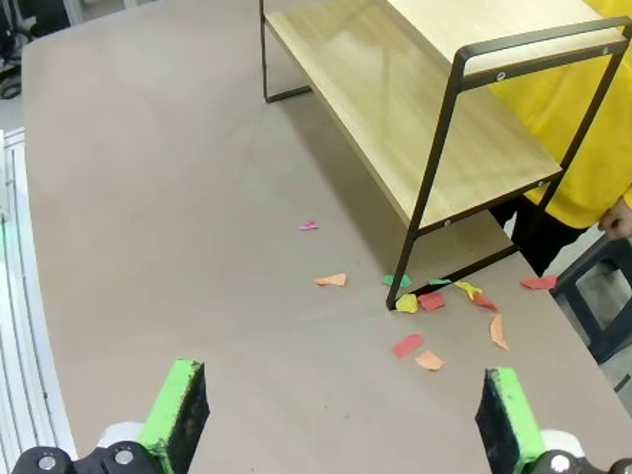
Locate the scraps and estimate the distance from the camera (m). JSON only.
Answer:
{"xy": [431, 301], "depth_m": 0.586}

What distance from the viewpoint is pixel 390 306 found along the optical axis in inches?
22.62

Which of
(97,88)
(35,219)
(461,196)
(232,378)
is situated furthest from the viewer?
(97,88)

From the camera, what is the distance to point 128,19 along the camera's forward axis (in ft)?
3.330

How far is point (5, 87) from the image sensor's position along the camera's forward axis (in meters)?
2.151

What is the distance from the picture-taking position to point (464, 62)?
0.288 m

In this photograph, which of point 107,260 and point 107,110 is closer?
point 107,260

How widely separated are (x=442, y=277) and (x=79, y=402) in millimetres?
453

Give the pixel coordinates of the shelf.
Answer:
(431, 49)

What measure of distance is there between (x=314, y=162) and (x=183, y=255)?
22.0cm

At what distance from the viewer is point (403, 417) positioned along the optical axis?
0.517 meters

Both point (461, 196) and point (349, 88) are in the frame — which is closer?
point (461, 196)

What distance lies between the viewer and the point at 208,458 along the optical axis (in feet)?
1.681

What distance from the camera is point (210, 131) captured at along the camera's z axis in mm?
782

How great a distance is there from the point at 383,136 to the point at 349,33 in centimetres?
18.7

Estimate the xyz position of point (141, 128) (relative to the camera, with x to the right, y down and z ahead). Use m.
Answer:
(-0.282, -0.174, 0.809)

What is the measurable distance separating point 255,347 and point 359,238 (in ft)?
0.604

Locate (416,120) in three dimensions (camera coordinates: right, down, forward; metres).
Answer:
(0.104, -0.120, 0.527)

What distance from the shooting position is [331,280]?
0.616 metres

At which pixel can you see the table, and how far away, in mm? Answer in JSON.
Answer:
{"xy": [173, 192], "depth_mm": 724}
